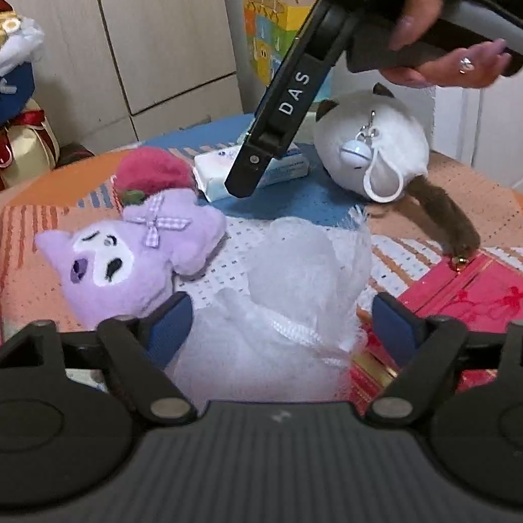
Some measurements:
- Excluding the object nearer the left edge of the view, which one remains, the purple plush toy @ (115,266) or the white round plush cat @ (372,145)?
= the white round plush cat
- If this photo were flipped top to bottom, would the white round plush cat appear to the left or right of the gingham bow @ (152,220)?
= right
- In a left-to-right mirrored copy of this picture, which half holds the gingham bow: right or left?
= right
